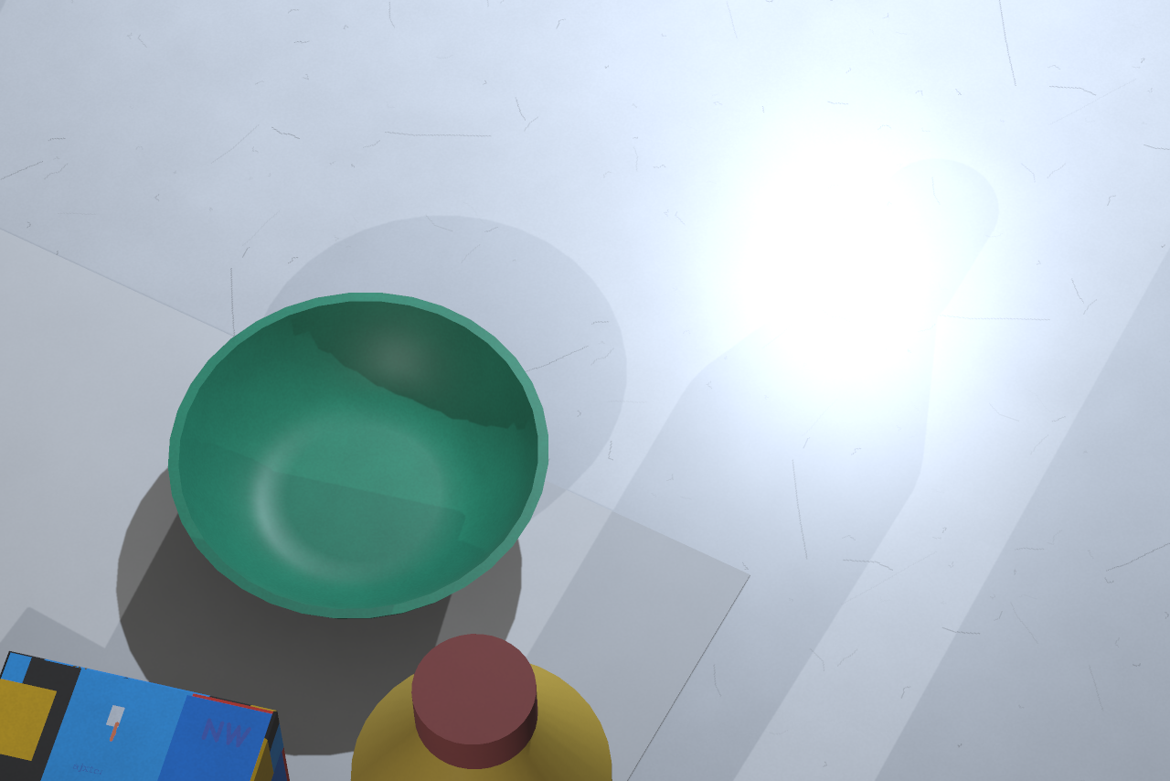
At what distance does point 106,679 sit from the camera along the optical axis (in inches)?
41.85

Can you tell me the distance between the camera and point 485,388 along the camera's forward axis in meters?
1.17

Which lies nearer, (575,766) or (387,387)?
(575,766)

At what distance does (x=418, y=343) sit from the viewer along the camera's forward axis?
1.18m

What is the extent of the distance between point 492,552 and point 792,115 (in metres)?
0.19

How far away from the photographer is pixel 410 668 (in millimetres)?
1139

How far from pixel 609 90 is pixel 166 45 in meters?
0.14

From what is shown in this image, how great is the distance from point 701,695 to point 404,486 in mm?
107

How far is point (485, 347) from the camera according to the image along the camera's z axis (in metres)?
1.16

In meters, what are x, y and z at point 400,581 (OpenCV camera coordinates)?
(-0.052, 0.054, 1.147)

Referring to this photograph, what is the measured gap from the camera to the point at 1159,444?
3.850ft

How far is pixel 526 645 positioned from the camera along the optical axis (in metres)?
1.14

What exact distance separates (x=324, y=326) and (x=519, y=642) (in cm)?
11.1

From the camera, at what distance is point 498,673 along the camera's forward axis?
0.97 m

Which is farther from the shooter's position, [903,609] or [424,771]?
[903,609]

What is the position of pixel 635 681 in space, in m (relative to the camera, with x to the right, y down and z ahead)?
(0.014, 0.081, 1.135)
